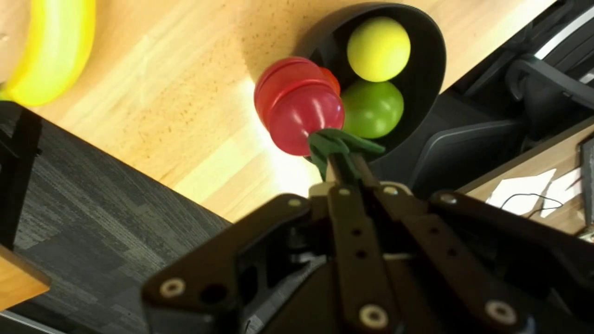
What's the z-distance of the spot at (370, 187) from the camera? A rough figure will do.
About 13 cm from the camera.

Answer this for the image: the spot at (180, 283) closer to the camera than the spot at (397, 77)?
Yes

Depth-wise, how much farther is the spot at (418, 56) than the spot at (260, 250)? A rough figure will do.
By about 25 cm.

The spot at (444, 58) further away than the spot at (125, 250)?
No

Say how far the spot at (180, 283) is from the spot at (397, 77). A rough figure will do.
Around 36 cm, point to point.

